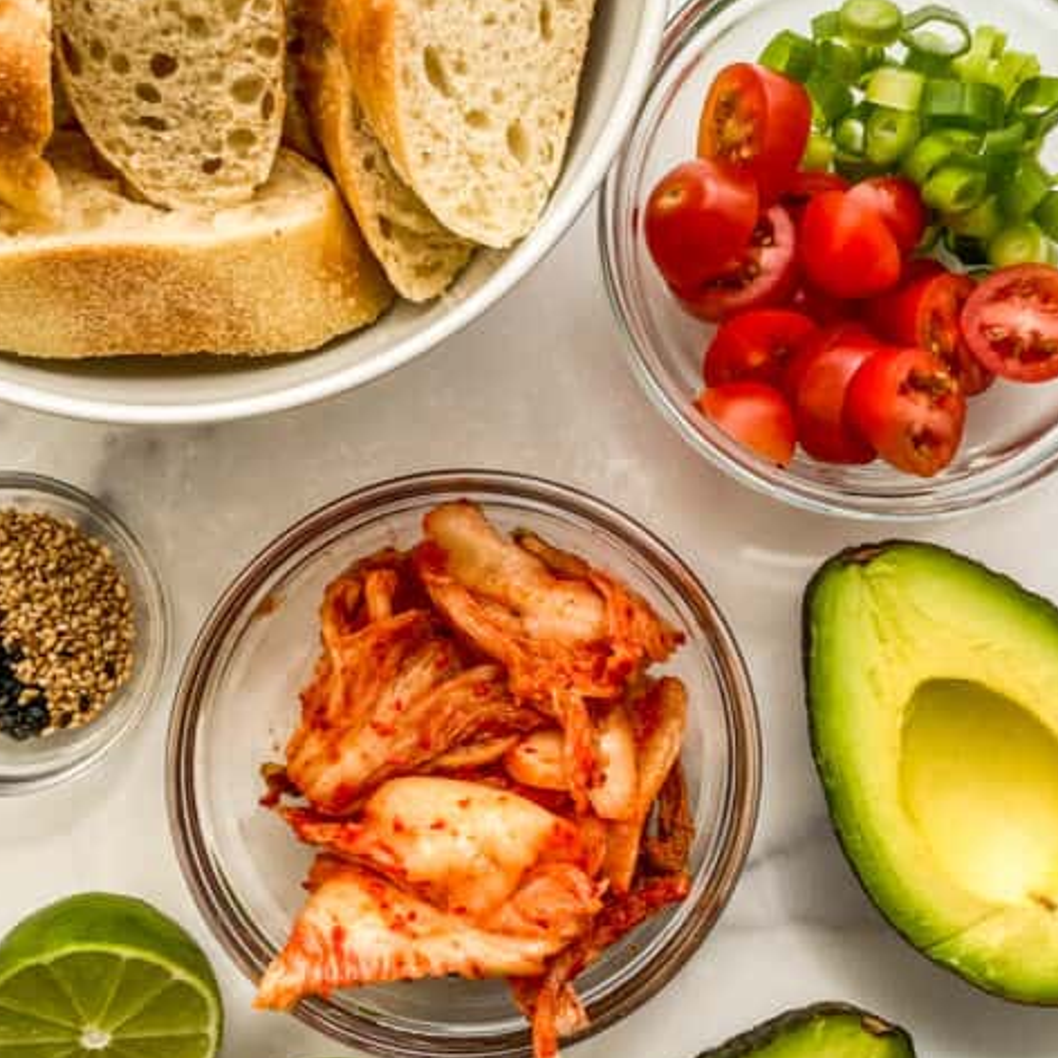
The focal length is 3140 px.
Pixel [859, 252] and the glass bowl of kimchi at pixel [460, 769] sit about 13.0 centimeters from each other.
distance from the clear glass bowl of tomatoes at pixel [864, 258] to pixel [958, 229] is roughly 2.7 centimeters
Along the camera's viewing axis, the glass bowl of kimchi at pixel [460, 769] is 62.8 centimeters out.
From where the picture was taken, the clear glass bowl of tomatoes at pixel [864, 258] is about 61.4 centimeters away.
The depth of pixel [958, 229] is 63.0 centimeters.
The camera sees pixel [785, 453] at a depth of 63.0 centimeters.
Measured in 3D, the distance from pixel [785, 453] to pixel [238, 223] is 12.8 centimeters.
